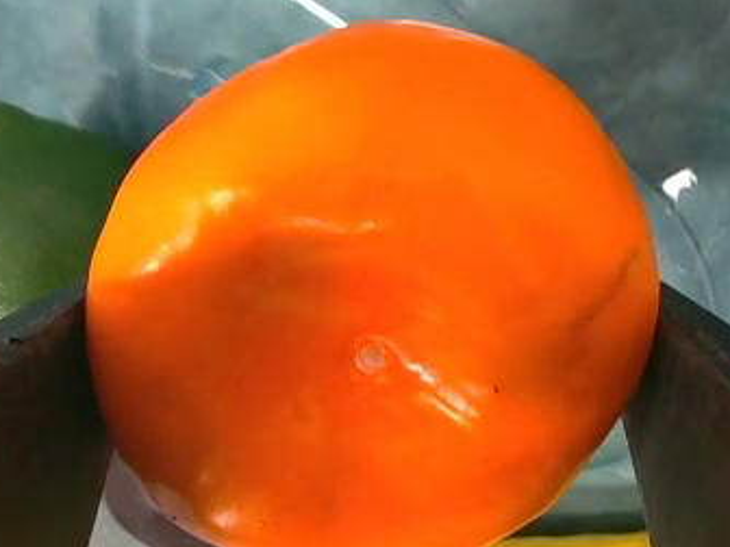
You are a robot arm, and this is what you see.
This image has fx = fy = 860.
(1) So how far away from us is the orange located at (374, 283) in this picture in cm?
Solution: about 10.3 cm
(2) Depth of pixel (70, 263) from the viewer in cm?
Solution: about 20.4 cm
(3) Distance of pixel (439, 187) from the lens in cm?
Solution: about 10.0 cm
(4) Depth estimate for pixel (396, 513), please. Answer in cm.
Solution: about 11.2 cm
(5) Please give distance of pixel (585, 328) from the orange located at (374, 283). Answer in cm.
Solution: about 2.7 cm
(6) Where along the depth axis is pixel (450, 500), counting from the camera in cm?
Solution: about 11.0 cm
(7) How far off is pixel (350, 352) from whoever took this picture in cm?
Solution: about 10.7 cm
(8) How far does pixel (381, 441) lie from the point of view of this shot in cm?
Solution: about 10.9 cm
